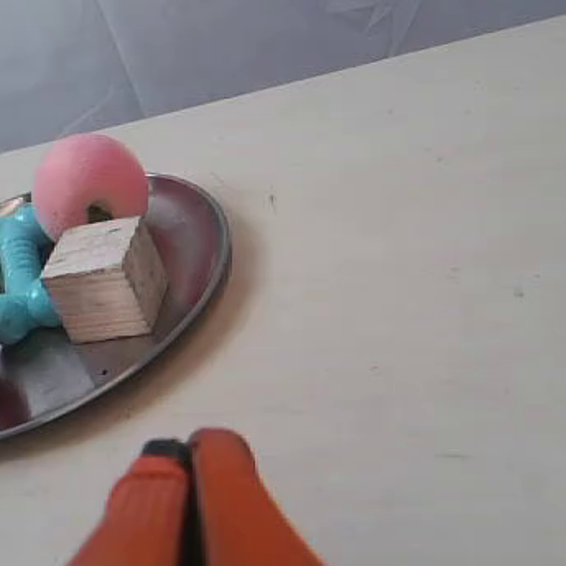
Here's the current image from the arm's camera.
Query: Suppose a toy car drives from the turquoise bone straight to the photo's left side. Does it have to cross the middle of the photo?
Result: No
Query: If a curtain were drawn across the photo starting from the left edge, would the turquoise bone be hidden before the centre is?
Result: Yes
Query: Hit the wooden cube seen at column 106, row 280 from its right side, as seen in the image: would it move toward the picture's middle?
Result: No
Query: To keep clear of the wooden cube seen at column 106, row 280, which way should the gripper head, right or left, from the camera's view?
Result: Right
